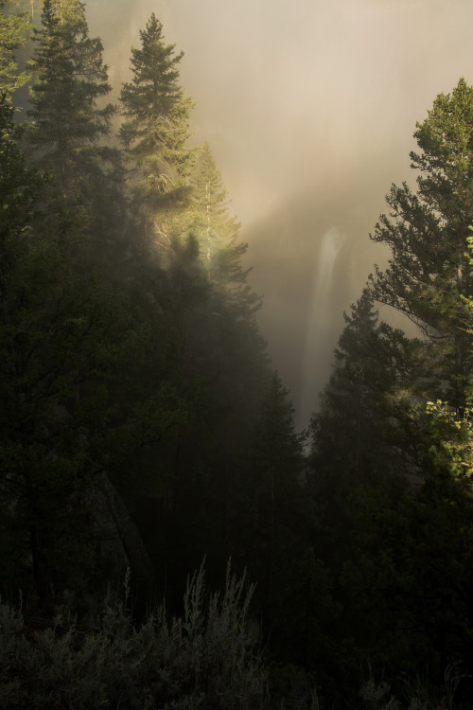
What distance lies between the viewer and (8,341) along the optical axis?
7.07 metres

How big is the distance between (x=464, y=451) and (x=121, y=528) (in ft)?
36.5

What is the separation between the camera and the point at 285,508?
17969 millimetres

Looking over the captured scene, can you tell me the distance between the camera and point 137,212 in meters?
27.2

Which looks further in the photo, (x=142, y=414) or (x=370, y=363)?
(x=370, y=363)

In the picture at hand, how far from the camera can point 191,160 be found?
23141 mm

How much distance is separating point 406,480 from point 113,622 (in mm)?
13943

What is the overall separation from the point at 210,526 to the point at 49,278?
16188 mm

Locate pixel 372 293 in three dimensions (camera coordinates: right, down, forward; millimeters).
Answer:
(5026, -2259, 13195)

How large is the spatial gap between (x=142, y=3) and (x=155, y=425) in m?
93.1

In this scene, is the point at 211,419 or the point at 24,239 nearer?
the point at 24,239

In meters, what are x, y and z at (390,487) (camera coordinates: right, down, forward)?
(6.70, 5.75, 15.52)

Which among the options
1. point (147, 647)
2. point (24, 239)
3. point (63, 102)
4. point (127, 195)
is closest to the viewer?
point (147, 647)

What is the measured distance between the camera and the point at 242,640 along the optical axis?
127 inches

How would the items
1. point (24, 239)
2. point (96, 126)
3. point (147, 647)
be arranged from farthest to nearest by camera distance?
point (96, 126) → point (24, 239) → point (147, 647)

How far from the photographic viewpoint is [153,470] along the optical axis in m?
14.6

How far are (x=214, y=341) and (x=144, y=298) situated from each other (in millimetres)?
9929

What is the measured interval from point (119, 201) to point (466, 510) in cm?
2884

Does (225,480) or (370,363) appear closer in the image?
(370,363)

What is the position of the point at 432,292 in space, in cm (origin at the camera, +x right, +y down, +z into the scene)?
(599, -192, 1088)

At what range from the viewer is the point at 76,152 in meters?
19.6

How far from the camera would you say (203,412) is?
1413cm

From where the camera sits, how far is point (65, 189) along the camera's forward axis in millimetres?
17578
